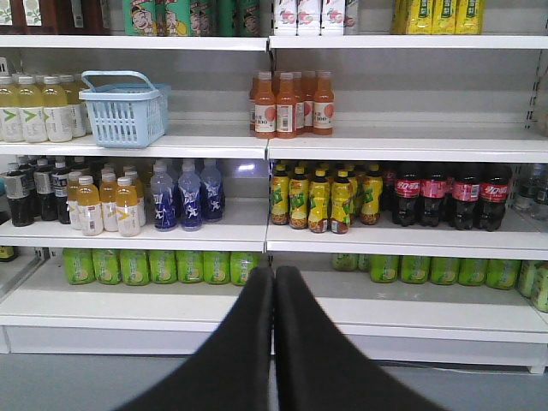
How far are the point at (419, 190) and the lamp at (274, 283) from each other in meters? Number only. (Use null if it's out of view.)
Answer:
null
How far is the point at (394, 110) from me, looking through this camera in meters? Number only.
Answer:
1.49
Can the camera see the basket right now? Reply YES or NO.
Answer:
YES
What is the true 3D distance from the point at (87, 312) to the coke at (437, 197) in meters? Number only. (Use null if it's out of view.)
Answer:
1.19
